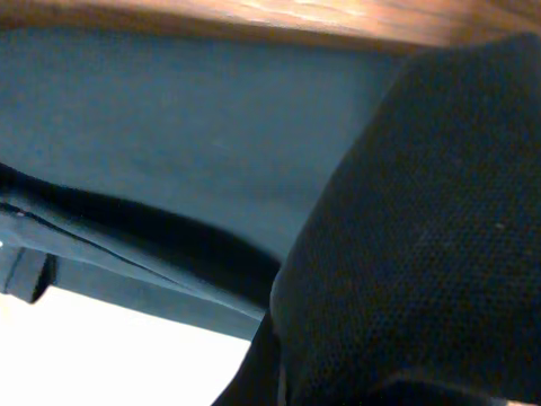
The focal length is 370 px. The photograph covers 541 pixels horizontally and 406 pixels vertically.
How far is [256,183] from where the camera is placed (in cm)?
16.1

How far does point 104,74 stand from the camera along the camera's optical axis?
164 millimetres

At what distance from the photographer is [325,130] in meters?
0.147

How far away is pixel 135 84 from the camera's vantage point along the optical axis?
0.162 meters

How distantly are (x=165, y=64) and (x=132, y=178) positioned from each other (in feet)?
0.181

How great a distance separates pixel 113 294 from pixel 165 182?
0.306 feet

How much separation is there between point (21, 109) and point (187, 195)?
0.083 metres

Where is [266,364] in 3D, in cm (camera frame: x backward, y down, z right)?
(-6.5, 2.8, -0.1)

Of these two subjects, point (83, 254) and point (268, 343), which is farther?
point (83, 254)

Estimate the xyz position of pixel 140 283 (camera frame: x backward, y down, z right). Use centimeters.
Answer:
(-21.2, 4.5, -7.3)

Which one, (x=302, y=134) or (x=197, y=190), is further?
(x=197, y=190)

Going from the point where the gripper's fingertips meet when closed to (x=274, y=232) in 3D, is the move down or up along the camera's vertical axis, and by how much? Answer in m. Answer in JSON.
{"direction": "up", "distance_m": 0.021}

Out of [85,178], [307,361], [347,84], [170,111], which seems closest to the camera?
[307,361]

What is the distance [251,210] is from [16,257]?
0.458 feet

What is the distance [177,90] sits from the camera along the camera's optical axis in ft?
0.521

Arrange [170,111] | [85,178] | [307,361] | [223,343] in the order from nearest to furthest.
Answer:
[307,361] → [170,111] → [85,178] → [223,343]

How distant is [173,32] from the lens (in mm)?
156

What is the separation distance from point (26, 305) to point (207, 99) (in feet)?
0.652

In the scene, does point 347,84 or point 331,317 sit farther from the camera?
point 347,84

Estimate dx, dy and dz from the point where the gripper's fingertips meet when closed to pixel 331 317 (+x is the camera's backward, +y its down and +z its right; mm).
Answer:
(27, -13, 3)

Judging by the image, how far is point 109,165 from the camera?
17.8 cm

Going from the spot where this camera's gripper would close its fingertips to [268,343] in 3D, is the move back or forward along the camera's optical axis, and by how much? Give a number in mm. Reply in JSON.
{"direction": "back", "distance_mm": 21}

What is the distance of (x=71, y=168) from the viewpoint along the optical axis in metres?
0.183

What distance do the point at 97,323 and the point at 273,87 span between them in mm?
189

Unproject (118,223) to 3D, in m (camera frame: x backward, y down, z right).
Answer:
(-0.191, 0.011, -0.076)

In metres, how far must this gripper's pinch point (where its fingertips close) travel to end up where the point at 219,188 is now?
0.089

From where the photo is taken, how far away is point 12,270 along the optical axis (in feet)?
0.699
